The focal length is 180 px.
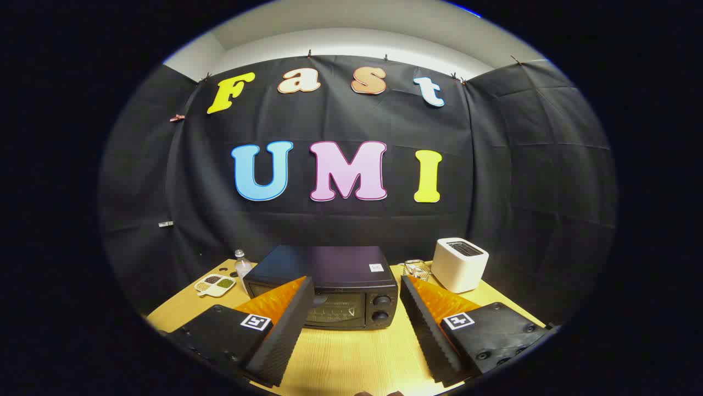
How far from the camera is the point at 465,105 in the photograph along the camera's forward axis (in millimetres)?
877

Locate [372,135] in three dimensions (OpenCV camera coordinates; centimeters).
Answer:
(7.4, -38.6, 80.8)

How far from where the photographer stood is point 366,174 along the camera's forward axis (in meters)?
0.82

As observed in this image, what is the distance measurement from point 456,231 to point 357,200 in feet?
2.07

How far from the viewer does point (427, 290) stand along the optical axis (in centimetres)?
10.9

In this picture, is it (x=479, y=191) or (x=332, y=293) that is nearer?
(x=332, y=293)

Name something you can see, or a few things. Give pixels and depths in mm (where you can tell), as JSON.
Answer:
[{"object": "clear small bottle", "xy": [241, 265]}, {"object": "pale wooden table", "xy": [351, 357]}, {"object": "white pop-up toaster", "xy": [459, 264], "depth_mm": 455}, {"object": "black box-shaped toaster oven", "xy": [329, 286], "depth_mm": 301}, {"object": "white divided dish", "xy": [215, 285], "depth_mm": 442}]

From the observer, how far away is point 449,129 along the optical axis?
87.5cm

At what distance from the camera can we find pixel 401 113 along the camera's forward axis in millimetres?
822

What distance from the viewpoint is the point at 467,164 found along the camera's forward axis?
91.3 cm

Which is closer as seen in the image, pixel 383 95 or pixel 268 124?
pixel 268 124

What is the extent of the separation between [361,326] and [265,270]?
264 millimetres

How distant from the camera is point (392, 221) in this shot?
0.86 metres

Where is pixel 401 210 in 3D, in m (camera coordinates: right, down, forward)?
(0.217, 0.031, 0.860)

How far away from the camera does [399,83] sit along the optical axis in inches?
31.53

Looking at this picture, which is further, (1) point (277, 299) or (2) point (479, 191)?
(2) point (479, 191)

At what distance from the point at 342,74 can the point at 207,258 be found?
1.39 m

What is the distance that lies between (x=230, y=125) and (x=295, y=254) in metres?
0.83
